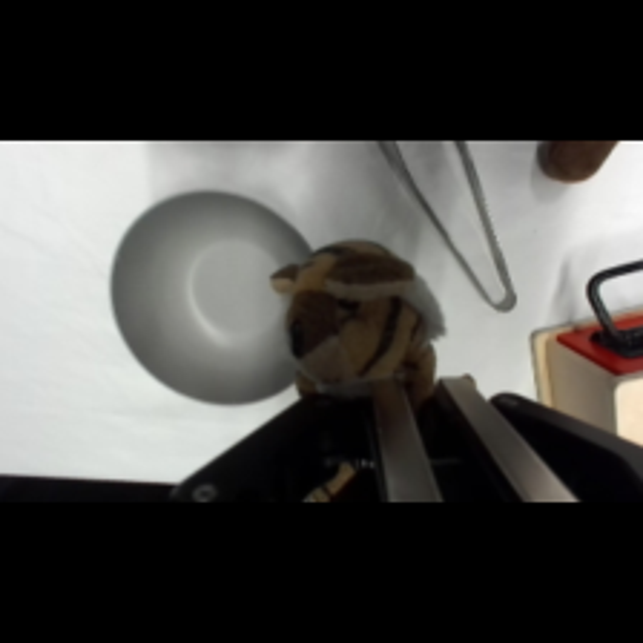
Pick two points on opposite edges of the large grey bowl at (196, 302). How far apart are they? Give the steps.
Real span ≈ 17.6 cm
Opposite edges: (194, 397), (219, 192)
Span in the image = √((219 − 194)² + (397 − 192)²) = 207 px
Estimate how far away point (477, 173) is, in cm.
30.0
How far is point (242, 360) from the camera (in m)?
0.34
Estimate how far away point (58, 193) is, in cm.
31.6
